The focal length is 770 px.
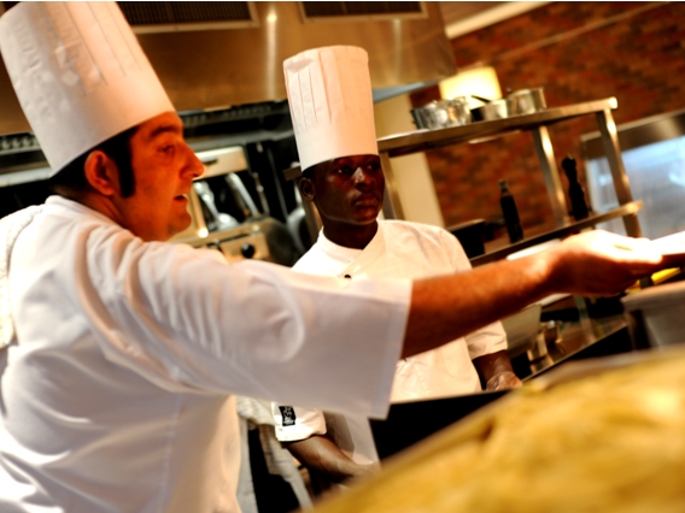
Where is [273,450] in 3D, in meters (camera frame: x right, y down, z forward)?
(-0.32, 0.90, 3.53)

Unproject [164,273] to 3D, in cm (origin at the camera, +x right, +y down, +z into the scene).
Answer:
(-26, 3, 113)

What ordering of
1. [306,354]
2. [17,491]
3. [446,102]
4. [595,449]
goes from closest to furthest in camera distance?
[595,449], [306,354], [17,491], [446,102]

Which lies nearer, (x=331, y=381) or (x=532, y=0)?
(x=331, y=381)

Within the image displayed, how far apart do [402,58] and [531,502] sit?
407cm

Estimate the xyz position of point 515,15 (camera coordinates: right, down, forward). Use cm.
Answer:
(162, -226, 720)

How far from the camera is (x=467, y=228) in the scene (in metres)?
2.98

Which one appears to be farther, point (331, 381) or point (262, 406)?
point (262, 406)

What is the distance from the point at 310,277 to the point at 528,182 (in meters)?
6.52

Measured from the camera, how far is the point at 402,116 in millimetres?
6077

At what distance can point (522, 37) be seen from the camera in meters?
7.23

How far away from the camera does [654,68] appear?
6.79 m

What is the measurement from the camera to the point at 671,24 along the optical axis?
21.9 ft

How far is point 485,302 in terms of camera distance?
111cm

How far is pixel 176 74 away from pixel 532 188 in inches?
179

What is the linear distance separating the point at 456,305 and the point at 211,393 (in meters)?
0.45

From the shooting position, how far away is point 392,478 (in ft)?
2.59

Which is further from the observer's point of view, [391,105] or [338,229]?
[391,105]

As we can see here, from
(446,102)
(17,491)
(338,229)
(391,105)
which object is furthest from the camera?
(391,105)

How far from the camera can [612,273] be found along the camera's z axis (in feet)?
3.68

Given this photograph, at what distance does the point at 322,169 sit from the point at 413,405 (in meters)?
1.08

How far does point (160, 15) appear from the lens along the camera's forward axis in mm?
3594

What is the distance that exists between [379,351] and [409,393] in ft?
3.45
